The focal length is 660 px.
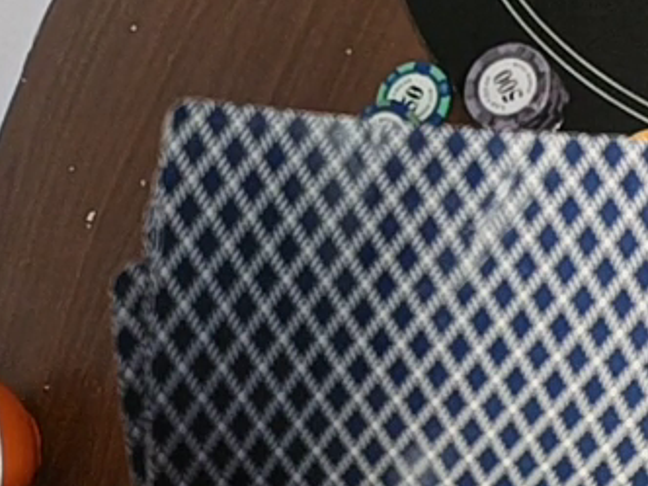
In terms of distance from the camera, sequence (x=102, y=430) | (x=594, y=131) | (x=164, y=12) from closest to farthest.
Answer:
(x=594, y=131), (x=102, y=430), (x=164, y=12)

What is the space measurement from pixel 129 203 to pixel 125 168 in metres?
0.025

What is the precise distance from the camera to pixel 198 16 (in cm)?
41.4

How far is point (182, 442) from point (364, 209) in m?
0.030

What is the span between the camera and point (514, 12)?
0.966ft

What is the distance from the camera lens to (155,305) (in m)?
0.063

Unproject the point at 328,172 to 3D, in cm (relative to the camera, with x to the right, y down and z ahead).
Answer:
(0.0, -0.6, 6.0)

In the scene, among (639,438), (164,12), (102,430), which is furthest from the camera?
(164,12)

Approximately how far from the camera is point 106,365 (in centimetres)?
41.1

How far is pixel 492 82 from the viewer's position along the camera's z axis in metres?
0.273

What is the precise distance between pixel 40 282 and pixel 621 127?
1.327 feet

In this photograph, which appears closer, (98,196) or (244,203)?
(244,203)

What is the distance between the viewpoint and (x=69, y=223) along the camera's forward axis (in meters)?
0.451

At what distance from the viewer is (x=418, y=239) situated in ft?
0.193

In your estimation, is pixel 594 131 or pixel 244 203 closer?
pixel 244 203

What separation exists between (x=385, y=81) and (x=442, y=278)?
0.280 meters

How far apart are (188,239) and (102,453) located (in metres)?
0.393

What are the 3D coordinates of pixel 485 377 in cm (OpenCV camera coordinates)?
(1.5, 1.3, 5.9)

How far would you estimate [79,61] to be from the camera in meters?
0.480

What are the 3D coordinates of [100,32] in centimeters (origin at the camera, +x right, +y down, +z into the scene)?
(-17.6, -15.9, 47.2)

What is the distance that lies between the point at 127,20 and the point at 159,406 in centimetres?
45.0

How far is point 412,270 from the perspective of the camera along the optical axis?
0.059 meters

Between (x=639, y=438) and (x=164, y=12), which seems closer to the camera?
(x=639, y=438)
